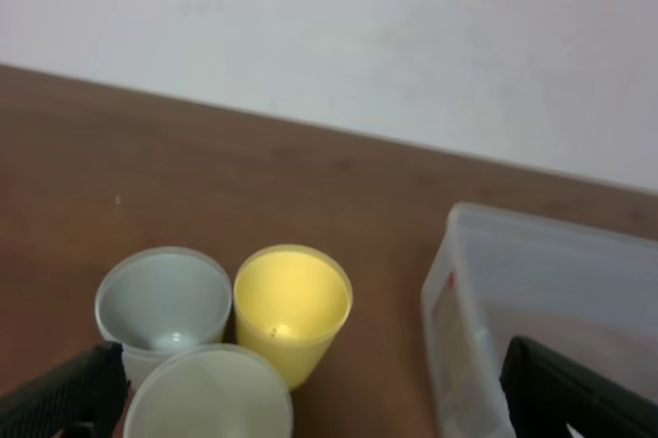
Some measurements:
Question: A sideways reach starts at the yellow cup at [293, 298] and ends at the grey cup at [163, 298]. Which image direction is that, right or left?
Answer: Left

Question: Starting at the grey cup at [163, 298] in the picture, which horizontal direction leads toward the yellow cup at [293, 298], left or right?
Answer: Right

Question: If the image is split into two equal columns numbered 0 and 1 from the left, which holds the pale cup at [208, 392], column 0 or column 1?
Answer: Column 0

